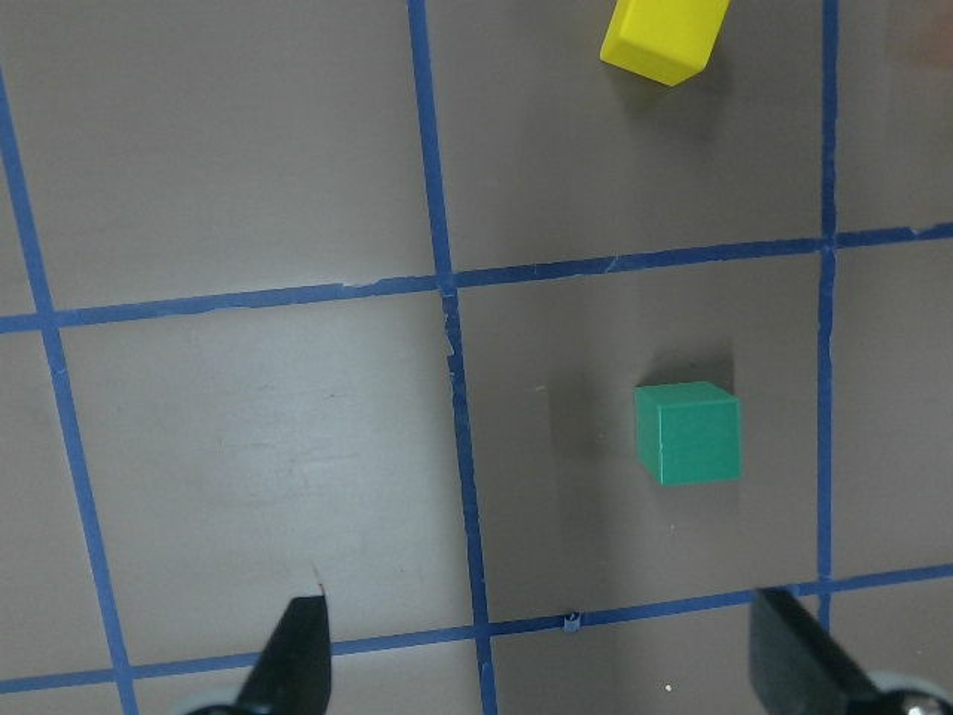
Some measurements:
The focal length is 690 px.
**Question:** Relative to my fingertips, how far to the side is the green block in mm?
**Answer:** 106 mm to the right.

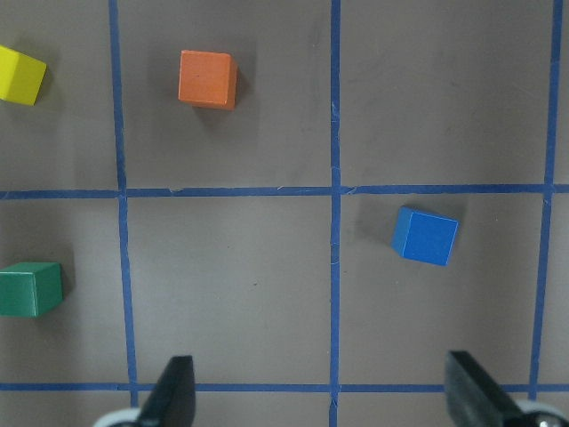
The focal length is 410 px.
**Question:** Relative to my fingertips, how far to the side is the green block at (30, 285) in mm?
**Answer:** 287 mm to the left.

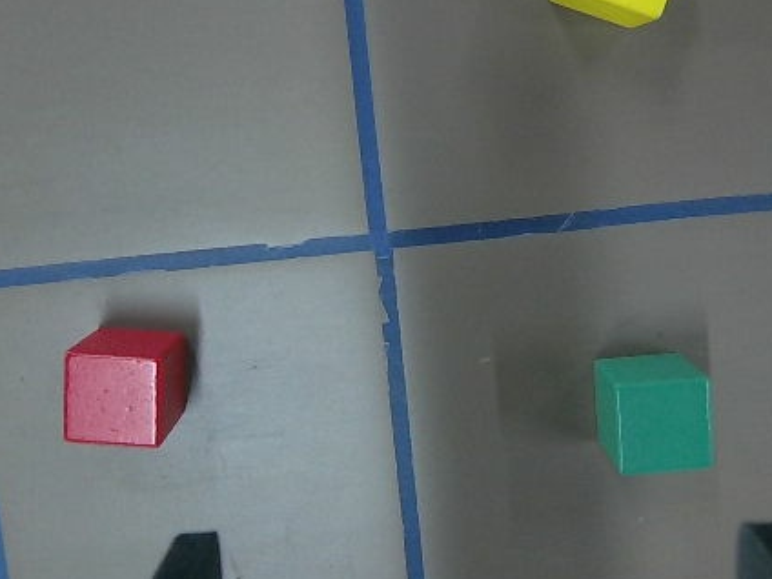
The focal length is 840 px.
**Question:** Relative to my fingertips, how far to the side is the green block at (654, 405) in mm?
**Answer:** 112 mm to the right.

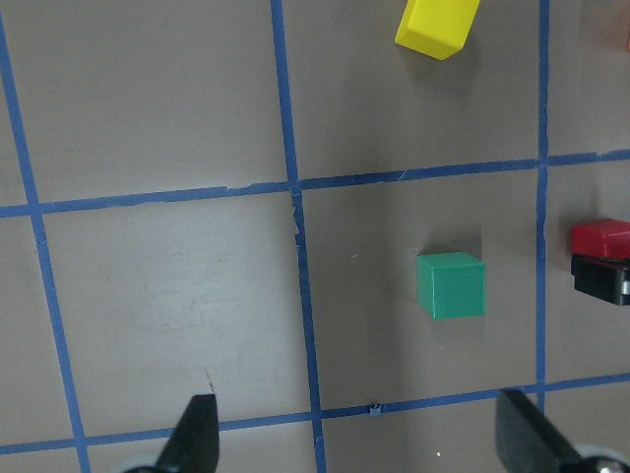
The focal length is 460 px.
**Question:** Relative to my fingertips, how far to the side is the green block at (451, 278) in mm?
**Answer:** 104 mm to the right.

